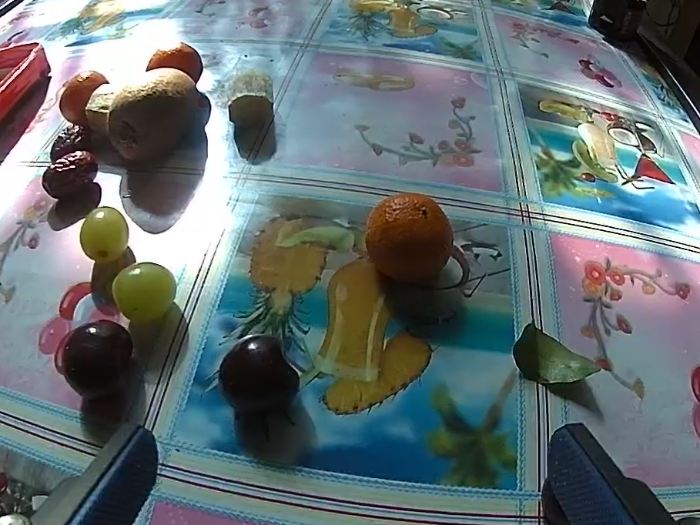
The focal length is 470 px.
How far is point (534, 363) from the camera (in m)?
0.181
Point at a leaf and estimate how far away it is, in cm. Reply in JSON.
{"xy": [541, 356], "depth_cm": 18.2}
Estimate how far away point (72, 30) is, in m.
0.355
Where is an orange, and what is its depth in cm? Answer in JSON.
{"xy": [409, 235], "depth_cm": 18.1}
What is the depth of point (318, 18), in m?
0.349
